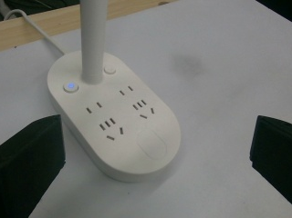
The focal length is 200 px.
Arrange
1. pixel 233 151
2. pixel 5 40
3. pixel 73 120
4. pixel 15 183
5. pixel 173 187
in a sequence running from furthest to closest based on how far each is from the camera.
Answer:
pixel 5 40
pixel 233 151
pixel 173 187
pixel 73 120
pixel 15 183

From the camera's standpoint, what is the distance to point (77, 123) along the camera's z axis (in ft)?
0.628

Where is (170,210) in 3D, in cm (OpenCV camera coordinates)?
(2.4, 10.3, 20.0)

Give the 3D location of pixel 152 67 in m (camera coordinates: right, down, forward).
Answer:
(0.010, -0.064, 0.308)

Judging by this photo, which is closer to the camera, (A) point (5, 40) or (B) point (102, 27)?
(B) point (102, 27)

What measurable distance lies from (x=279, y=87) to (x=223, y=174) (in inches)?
8.56

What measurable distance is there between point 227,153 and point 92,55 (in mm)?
199

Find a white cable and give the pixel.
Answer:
[37, 28]

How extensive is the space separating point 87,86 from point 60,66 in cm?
4.4

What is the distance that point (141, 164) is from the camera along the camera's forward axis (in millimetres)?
184

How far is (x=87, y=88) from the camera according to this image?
0.711ft

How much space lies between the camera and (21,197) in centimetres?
6.1

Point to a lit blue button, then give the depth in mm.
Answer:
(69, 85), 211 mm

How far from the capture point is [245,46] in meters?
0.399

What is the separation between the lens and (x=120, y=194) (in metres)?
0.197

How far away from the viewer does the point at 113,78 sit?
0.767ft

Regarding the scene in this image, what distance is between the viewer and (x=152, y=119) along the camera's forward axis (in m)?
0.214

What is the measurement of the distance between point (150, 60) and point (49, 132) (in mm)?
258

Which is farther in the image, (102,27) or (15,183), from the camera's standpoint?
(102,27)
